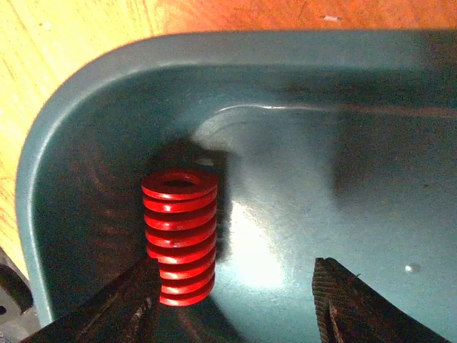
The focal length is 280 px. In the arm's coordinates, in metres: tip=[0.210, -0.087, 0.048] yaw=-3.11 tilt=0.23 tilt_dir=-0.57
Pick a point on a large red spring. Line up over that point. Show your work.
Large red spring: at (180, 196)
Where the gripper would land: (250, 225)
Gap right in the image ≈ -0.021 m
Gap up in the image ≈ 0.024 m
Image right, in the arm's axes = (cos(yaw), sin(yaw)) = (cos(-3.11), sin(-3.11)) = (-1.000, -0.032)
Image up, in the arm's axes = (-sin(yaw), cos(yaw)) = (0.032, -1.000)
Move = gap right * image right + gap up * image up = -0.021 * (-1.000, -0.032) + 0.024 * (0.032, -1.000) = (0.022, -0.023) m
New position = tip + move = (0.210, -0.087) + (0.022, -0.023) = (0.232, -0.110) m
Length of the move = sqrt(0.022^2 + (-0.023)^2) = 0.032 m
Lined up already (within 0.02 m)? 0.032 >= 0.02, so no
